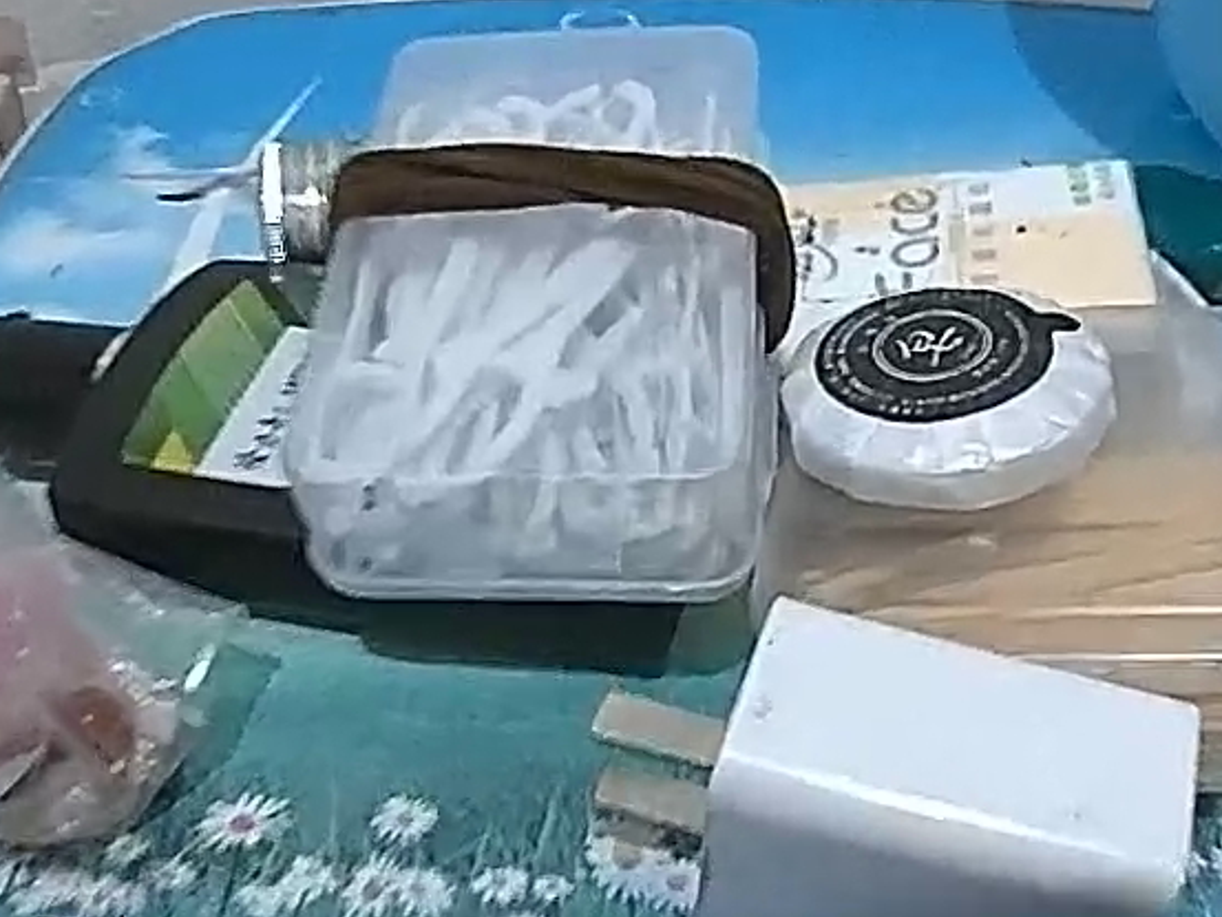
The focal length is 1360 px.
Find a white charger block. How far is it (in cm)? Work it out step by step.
Pixel: (949, 834)
Edge pixels: (710, 769), (1176, 892)
Span in pixels = √((1176 − 710)² + (892 − 769)²) = 482 px
Real span ≈ 4.4 cm
Distance from the camera = focal length × real span / span in pixels = 1360 × 4.4 / 482 = 12.4 cm
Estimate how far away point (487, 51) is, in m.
0.179
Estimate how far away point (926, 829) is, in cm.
11.8
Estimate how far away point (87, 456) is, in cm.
17.4
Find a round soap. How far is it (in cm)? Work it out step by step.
Pixel: (924, 396)
Edge pixels: (785, 398), (1112, 398)
Span in pixels = 1112 − 785 = 327 px
Real span ≈ 3.8 cm
Distance from the camera = focal length × real span / span in pixels = 1360 × 3.8 / 327 = 15.8 cm
